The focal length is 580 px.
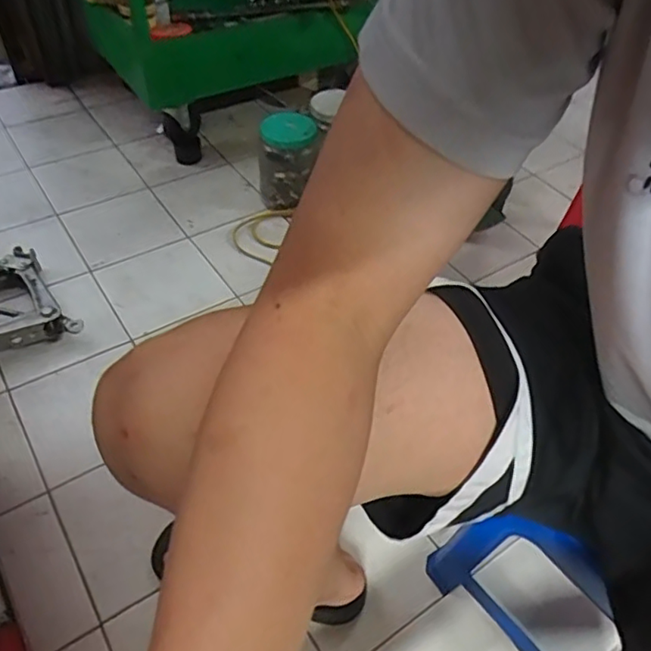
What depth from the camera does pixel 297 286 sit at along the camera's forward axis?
0.853 feet

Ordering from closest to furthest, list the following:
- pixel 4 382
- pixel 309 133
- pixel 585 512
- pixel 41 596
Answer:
pixel 585 512
pixel 41 596
pixel 4 382
pixel 309 133

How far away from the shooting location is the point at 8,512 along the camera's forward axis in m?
0.758

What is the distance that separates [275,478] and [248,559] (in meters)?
0.033

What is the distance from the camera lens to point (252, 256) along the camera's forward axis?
1.121 meters

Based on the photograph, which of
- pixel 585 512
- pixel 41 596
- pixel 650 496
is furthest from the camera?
pixel 41 596

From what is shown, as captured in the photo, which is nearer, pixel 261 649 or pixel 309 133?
pixel 261 649

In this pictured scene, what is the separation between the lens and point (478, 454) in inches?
15.37

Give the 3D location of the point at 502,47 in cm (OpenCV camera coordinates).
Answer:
(6.0, -9.5, 19.9)

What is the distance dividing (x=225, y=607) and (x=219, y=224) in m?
1.011

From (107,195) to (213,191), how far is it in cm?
23.4

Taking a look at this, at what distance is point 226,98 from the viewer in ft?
4.404

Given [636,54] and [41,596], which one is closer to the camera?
[636,54]

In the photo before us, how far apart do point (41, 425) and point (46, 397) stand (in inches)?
1.92

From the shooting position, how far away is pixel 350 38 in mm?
1220

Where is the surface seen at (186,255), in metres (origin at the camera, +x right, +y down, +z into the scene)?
(-0.264, -0.133, 1.110)

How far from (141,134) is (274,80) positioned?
0.333 m

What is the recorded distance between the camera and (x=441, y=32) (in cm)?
20.7

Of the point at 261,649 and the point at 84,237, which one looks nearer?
the point at 261,649

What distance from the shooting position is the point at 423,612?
71.3 centimetres

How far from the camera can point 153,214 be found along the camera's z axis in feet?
3.871

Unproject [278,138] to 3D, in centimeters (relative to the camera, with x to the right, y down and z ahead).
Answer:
(-9.3, -36.5, 114.3)

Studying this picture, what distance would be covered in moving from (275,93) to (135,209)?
19.34 inches
